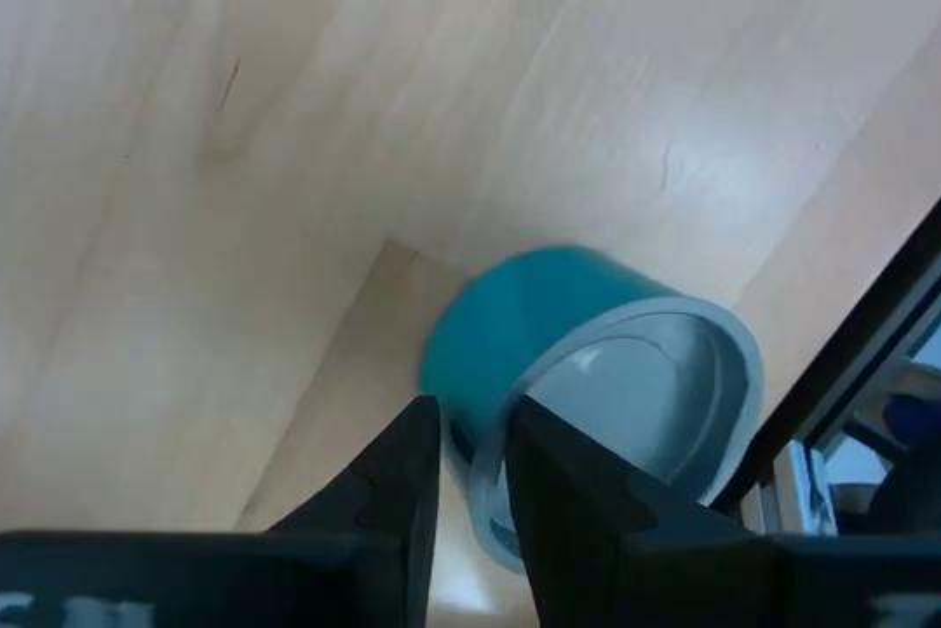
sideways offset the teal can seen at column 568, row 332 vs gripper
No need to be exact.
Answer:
17 millimeters to the right
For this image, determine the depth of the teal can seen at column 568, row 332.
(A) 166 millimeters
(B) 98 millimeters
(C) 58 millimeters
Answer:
(B)
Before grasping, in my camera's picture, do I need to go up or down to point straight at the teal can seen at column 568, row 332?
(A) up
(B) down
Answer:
(A)
